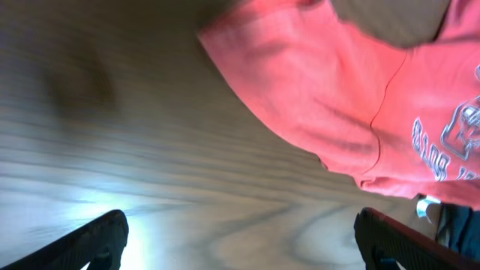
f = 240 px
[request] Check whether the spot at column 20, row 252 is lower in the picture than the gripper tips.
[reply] yes
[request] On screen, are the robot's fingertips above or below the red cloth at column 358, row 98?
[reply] below
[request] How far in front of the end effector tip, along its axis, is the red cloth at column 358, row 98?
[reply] 17.7 cm
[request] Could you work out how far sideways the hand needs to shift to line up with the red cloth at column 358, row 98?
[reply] right by 12.4 cm
